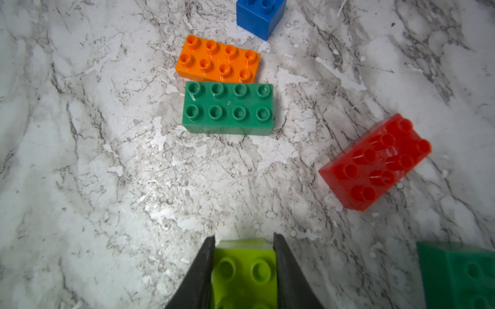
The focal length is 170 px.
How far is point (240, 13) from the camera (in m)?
0.144
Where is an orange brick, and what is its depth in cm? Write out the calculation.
Location: (210, 61)
Endpoints: (180, 54), (255, 73)
Span in the image = √((255 - 180)² + (73 - 54)²) = 77 px
True span ≈ 6.0 cm
Distance from the camera = focal length · true span / span in the image = 170 · 6.0 / 77 = 13.2 cm
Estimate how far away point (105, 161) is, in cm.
13.3
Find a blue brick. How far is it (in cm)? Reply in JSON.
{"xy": [260, 14], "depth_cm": 13.7}
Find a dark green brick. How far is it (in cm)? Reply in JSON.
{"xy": [224, 107], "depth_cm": 12.2}
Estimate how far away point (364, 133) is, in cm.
13.6
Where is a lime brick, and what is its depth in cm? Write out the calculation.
Location: (245, 260)
Endpoints: (212, 273), (276, 273)
Span in the image = 276 - 212 = 64 px
True span ≈ 2.8 cm
Distance from the camera = focal length · true span / span in the image = 170 · 2.8 / 64 = 7.4 cm
